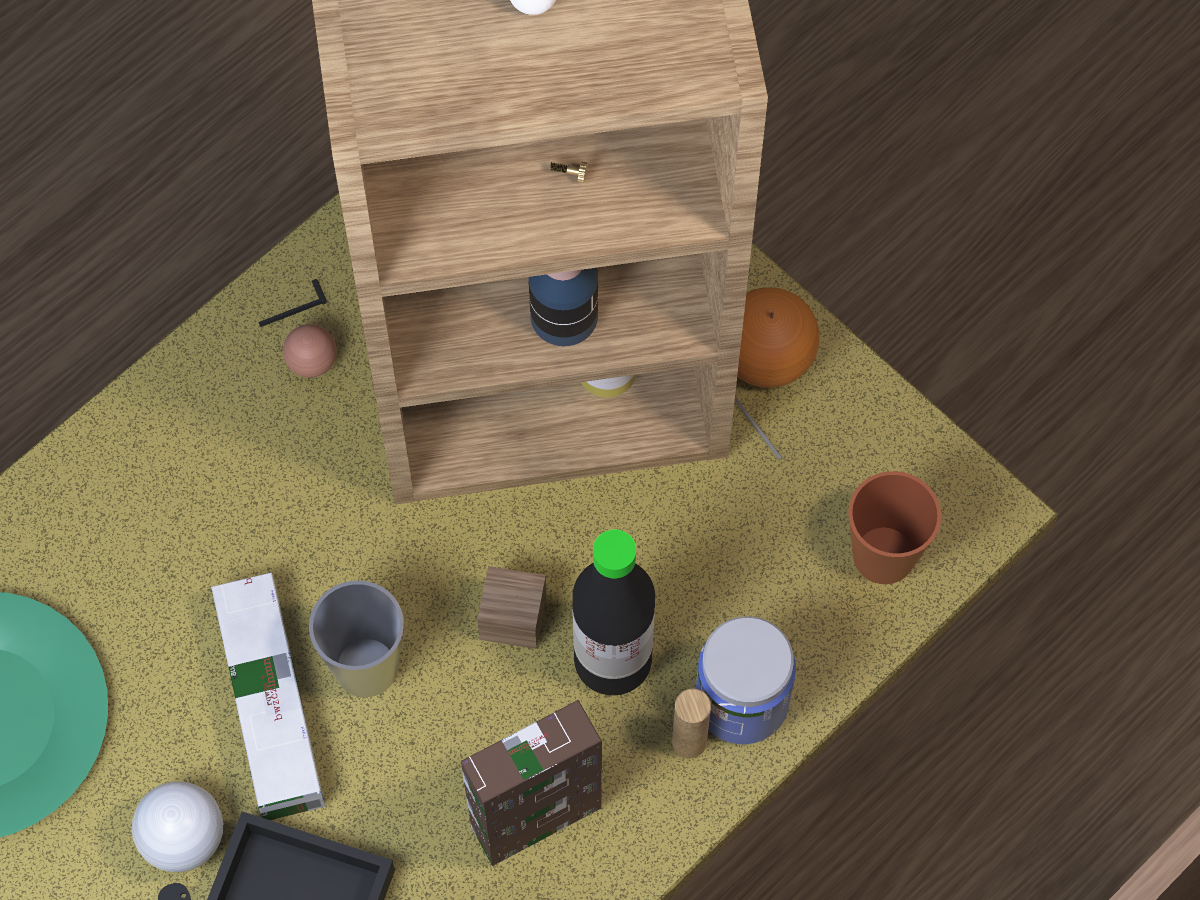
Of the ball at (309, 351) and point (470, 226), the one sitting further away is the ball at (309, 351).
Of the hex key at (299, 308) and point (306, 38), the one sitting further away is point (306, 38).
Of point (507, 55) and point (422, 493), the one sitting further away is point (422, 493).
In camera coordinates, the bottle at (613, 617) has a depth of 1.97 m.
